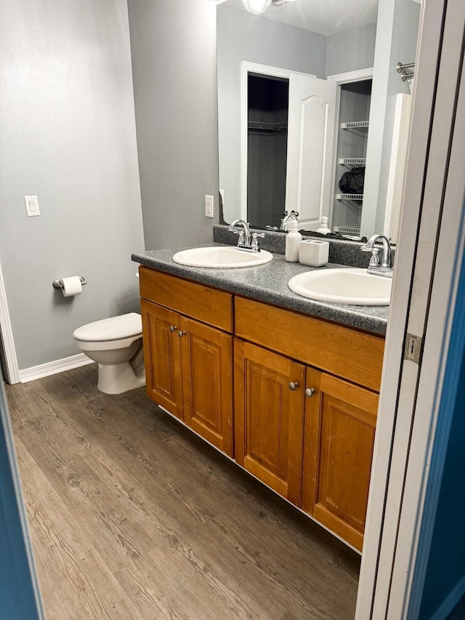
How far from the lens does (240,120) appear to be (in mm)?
2295

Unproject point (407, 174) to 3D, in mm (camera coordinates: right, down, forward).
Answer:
(343, -264, 890)

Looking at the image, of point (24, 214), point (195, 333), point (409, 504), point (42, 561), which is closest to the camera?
point (409, 504)

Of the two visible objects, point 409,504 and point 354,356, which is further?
point 354,356

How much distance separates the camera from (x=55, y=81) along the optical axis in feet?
8.51

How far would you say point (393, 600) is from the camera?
1.12 metres

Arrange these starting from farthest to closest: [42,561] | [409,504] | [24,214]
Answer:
1. [24,214]
2. [42,561]
3. [409,504]

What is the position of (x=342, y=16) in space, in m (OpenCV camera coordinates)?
(0.43, -1.15, 1.78)

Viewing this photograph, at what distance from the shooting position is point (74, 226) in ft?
9.37

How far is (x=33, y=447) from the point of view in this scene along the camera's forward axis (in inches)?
86.5

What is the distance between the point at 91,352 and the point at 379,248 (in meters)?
1.62

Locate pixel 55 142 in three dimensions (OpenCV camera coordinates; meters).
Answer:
(-1.04, -0.98, 2.68)

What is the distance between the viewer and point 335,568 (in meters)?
1.54

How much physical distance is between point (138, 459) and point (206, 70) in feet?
6.47

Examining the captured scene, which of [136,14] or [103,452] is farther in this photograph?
[136,14]

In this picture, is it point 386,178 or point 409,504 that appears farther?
point 386,178

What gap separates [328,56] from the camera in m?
1.86

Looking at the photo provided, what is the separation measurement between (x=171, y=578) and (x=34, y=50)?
2655mm

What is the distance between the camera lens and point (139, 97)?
2.85 metres

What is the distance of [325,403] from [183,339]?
2.59 ft

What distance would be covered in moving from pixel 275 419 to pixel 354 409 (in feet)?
1.20

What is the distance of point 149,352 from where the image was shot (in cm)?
232

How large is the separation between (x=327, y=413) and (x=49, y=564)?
1.08 metres
